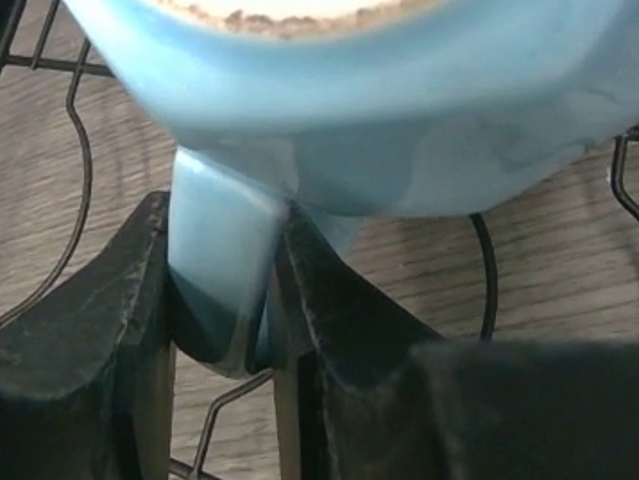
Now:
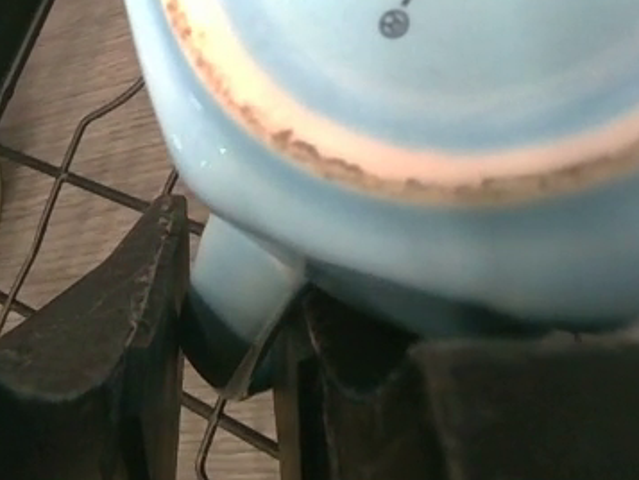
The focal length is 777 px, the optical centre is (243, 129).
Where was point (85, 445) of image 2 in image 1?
on the gripper
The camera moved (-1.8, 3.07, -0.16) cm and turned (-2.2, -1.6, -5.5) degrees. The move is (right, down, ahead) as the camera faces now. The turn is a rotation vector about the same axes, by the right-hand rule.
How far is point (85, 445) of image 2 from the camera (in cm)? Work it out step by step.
In image 1: it moves with the camera, so can't triangulate
Estimated depth ≈ 5.0 cm
